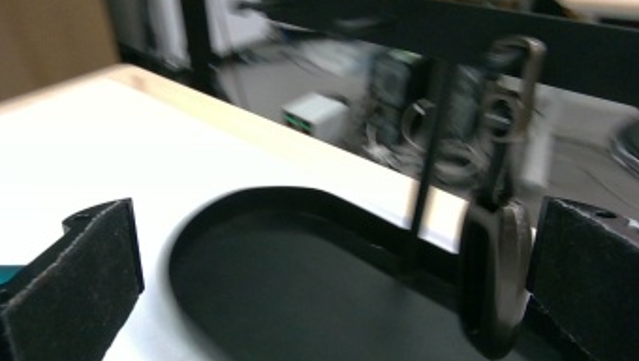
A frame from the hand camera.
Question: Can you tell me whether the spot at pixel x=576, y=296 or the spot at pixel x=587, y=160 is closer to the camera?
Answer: spot at pixel x=576, y=296

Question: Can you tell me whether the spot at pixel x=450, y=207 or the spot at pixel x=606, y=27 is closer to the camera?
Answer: spot at pixel x=606, y=27

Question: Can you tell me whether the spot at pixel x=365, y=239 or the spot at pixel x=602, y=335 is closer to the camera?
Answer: spot at pixel x=602, y=335

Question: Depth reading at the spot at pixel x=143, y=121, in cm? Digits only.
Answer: 50.6

